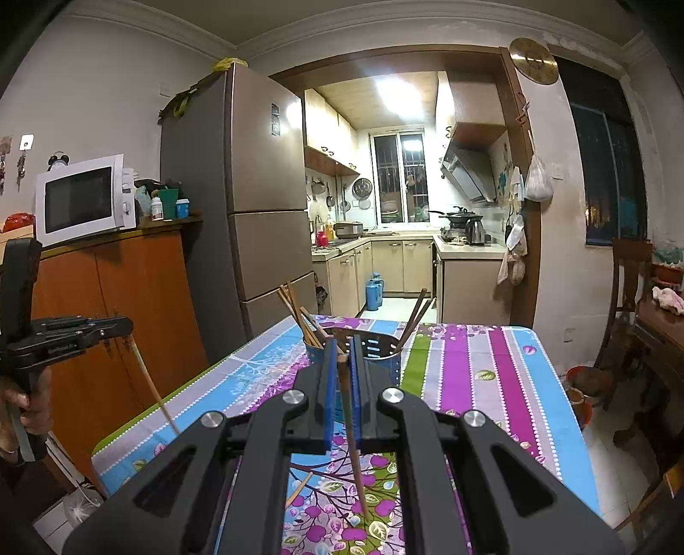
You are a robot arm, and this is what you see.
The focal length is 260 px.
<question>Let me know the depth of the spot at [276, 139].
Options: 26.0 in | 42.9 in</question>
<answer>42.9 in</answer>
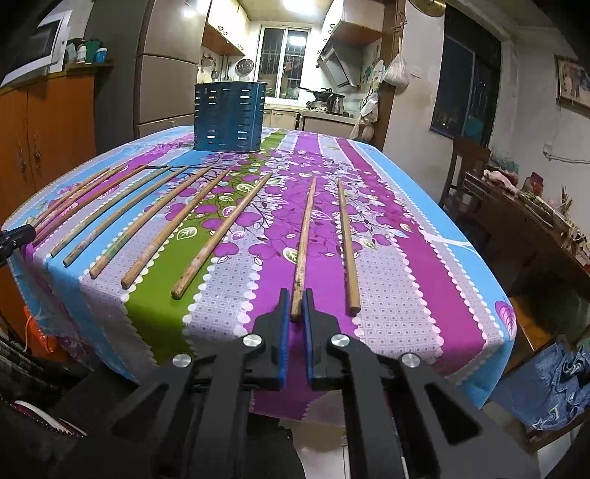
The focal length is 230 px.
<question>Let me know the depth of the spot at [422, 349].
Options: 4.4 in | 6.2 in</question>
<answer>4.4 in</answer>
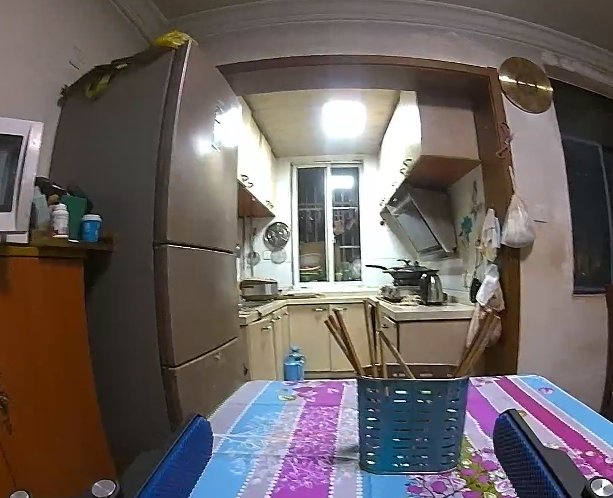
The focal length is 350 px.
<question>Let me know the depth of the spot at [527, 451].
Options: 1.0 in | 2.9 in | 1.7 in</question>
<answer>2.9 in</answer>
